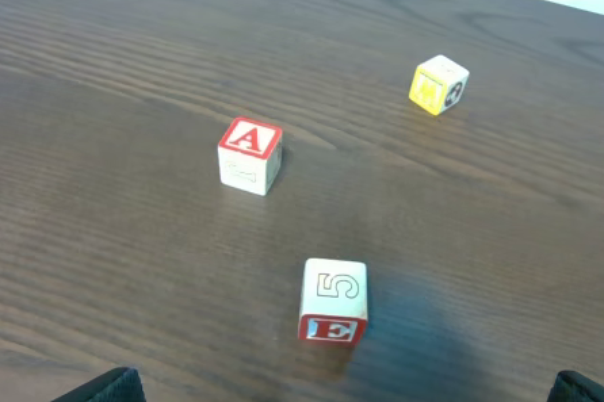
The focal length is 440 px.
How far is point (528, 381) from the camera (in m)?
0.226
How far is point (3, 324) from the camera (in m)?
0.202
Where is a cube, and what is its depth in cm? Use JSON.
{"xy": [249, 146], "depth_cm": 25.1}
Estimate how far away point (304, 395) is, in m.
0.204
